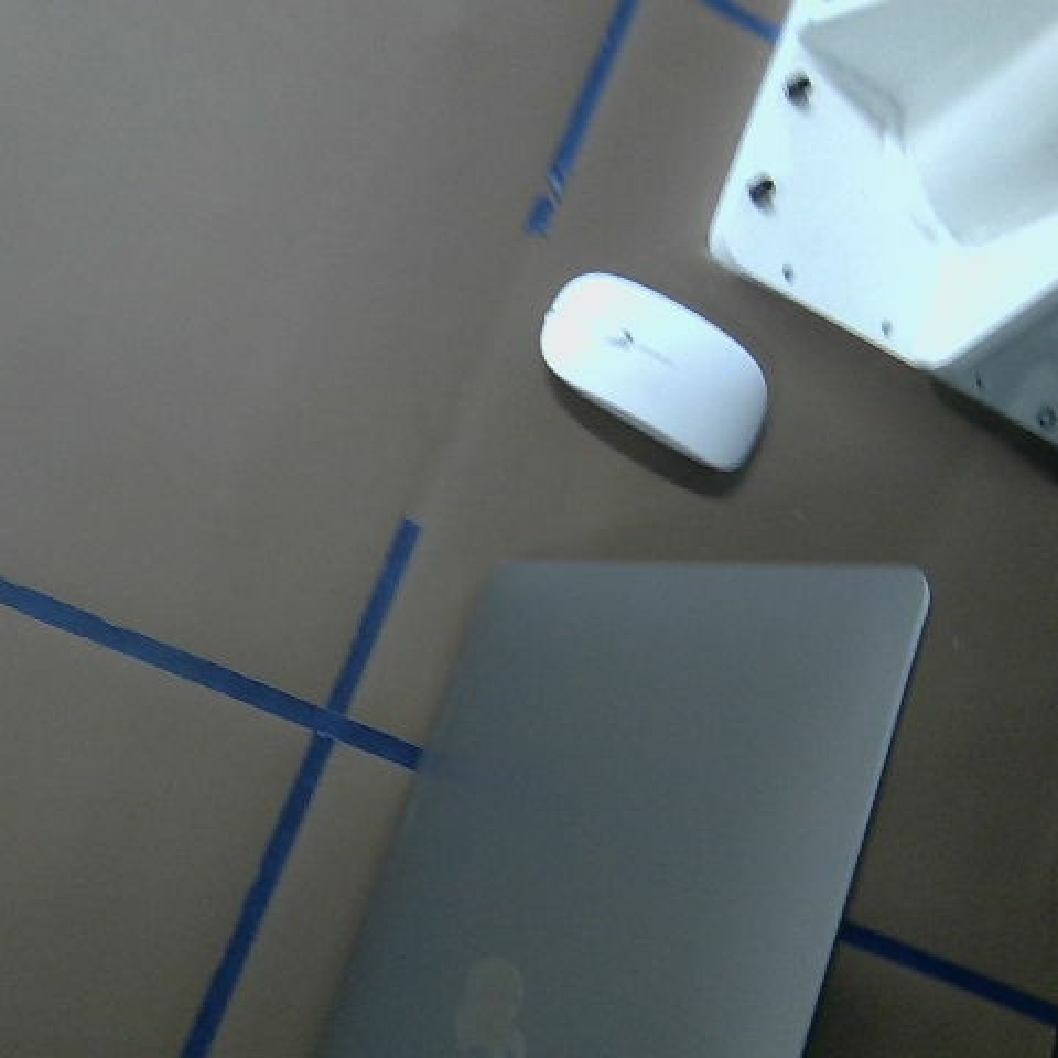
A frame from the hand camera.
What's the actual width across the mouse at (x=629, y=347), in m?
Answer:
0.058m
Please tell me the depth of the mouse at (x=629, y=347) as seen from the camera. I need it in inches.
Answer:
17.6in
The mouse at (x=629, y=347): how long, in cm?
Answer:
11.3cm
